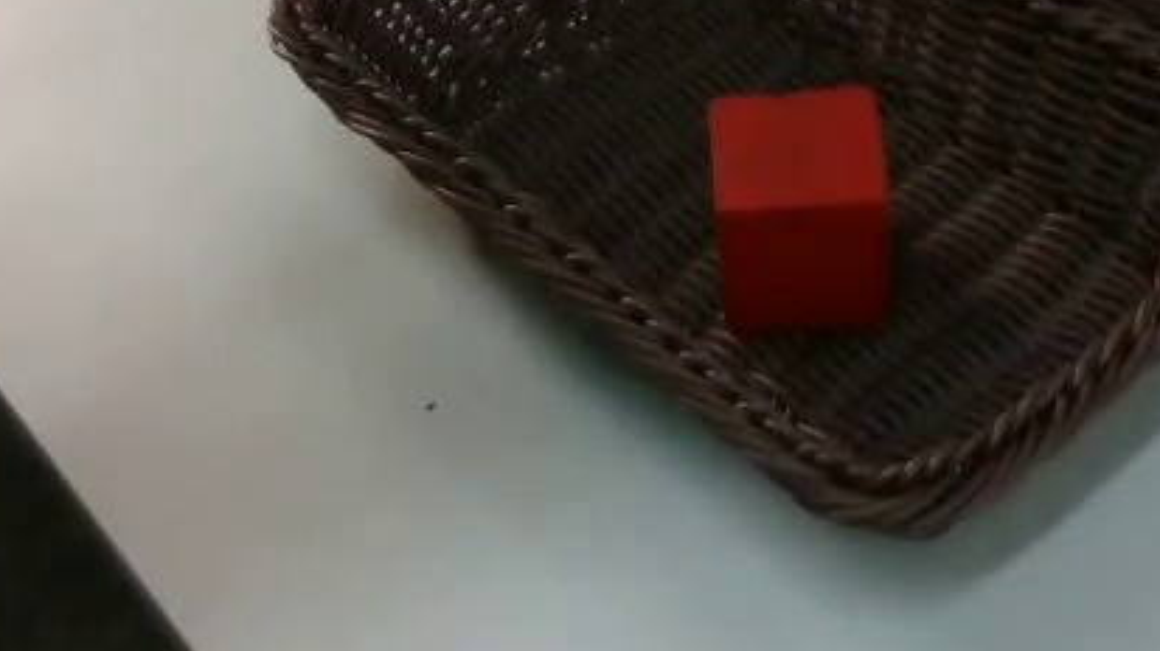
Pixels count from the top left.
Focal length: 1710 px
[request] In actual dimensions, is the red cube near (801, 206) or the basket near (535, 32) shorter in length?
[reply] The red cube
[request] From the viewpoint of the camera, is the basket near (535, 32) to the right or left of the red cube near (801, 206)?
[reply] Left
[request] vertically in the picture, does the red cube near (801, 206) go down or up to reach the basket near (535, 32)?
[reply] Up
